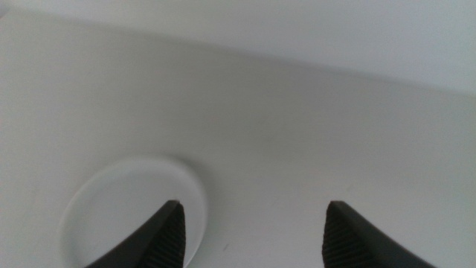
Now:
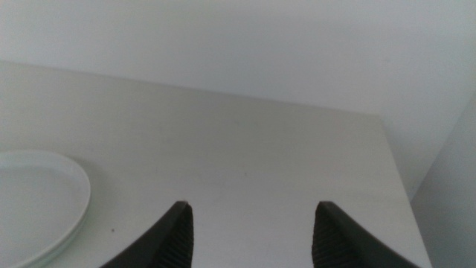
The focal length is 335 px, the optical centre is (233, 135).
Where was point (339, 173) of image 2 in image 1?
[456, 189]
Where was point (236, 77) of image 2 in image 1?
[340, 59]
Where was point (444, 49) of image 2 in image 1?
out of view
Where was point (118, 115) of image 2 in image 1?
[219, 109]
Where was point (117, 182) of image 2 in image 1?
[226, 192]
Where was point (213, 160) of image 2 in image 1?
[316, 168]
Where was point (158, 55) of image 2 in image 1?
[255, 37]
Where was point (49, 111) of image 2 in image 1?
[156, 105]
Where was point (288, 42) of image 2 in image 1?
[411, 24]
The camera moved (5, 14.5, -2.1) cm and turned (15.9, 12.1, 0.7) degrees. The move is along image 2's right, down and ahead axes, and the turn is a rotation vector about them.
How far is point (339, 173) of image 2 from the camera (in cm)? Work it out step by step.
In image 1: (456, 189)
Lens distortion: small
Without the rotation = (456, 189) rotated by (-15.9, -12.1, -0.7) degrees = (379, 277)
Shift in y = 277 − 173 = 104 px
Pixels from centre = 277 − 135 = 142 px
Depth = (focal length × move down − pixels from centre × move ahead) ÷ shift = (335 × 14.5 − 142 × (-2.1)) ÷ 104 = (4857.5 − (-298.2)) ÷ 104 = 5155.7 ÷ 104 = 49.6 cm
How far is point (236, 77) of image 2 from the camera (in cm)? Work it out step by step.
In image 1: (340, 59)
Lens distortion: small
Without the rotation = (340, 59) rotated by (-15.9, -12.1, -0.7) degrees = (264, 154)
Shift in y = 154 − 77 = 77 px
Pixels from centre = 154 − 135 = 19 px
Depth = (focal length × move down − pixels from centre × move ahead) ÷ shift = (335 × 14.5 − 19 × (-2.1)) ÷ 77 = (4857.5 − (-39.9)) ÷ 77 = 4897.4 ÷ 77 = 63.6 cm
